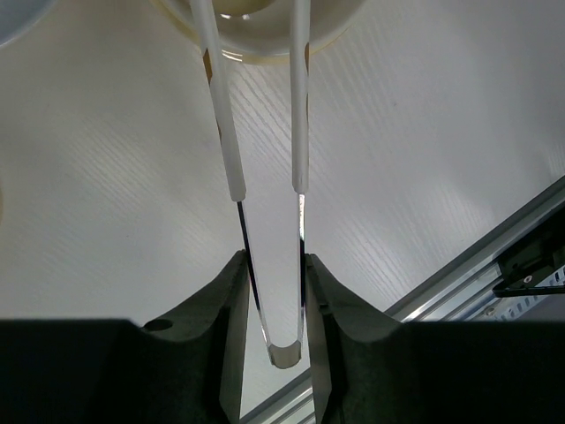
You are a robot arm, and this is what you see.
Query: How far laterally do the gripper fingers have to travel to be aligned with the white dish at 256,37, in centimeters?
Result: Left: 1 centimeter.
Query: Looking at this photo, what's the depth of the white dish at 256,37, in centimeters?
Result: ~14 centimeters.
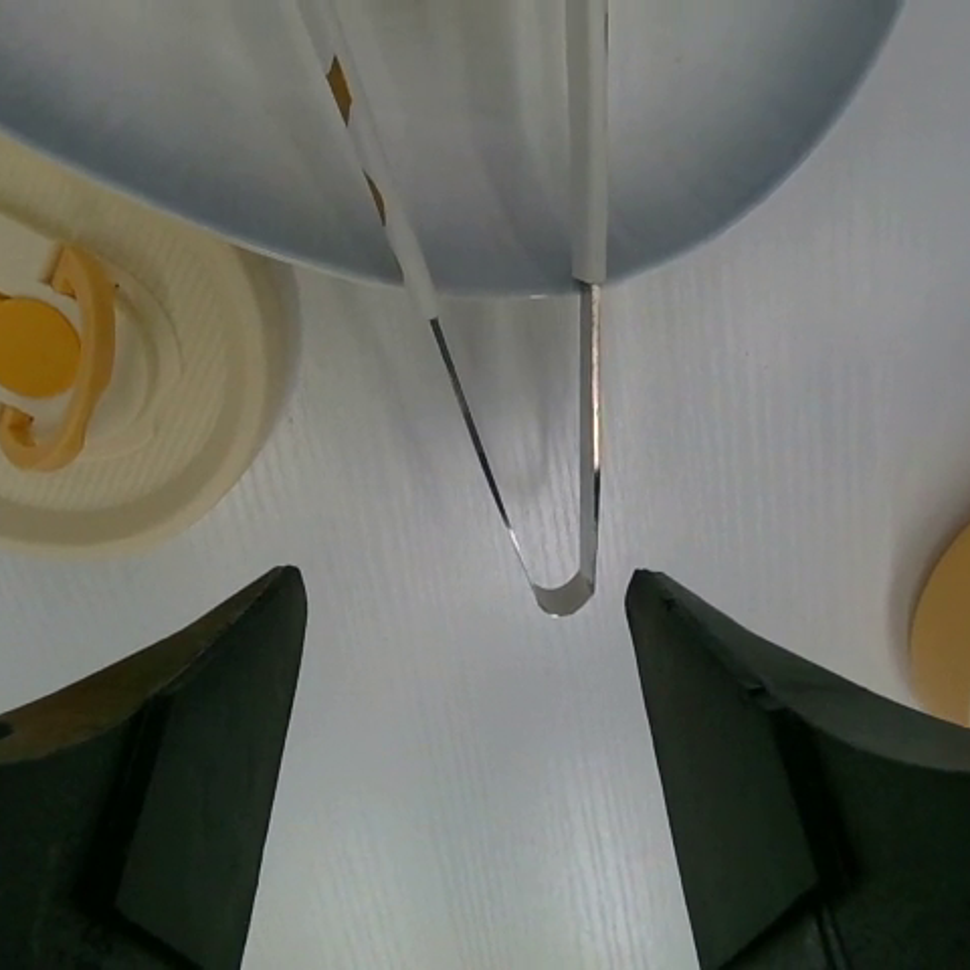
Query: How far laterally do the gripper fingers have to travel to be aligned with the white dish at 192,106, in centimeters?
Result: Left: 7 centimeters.
Query: Looking at this photo, what's the depth of the white dish at 192,106, in centimeters?
Result: ~18 centimeters.
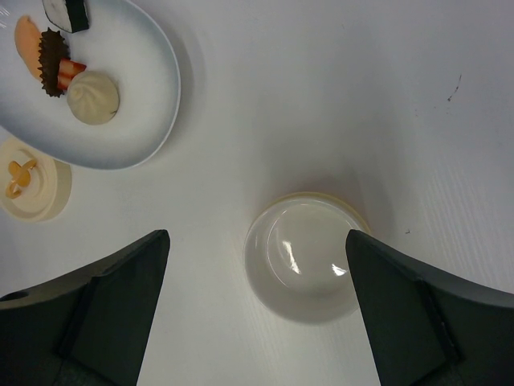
Query: How far laterally do the gripper fingers have to travel to be aligned with the beige dumpling at 93,96, in centimeters?
Result: Left: 18 centimeters.
Query: Looking at this photo, what's the depth of the beige dumpling at 93,96, in centimeters?
Result: ~34 centimeters.
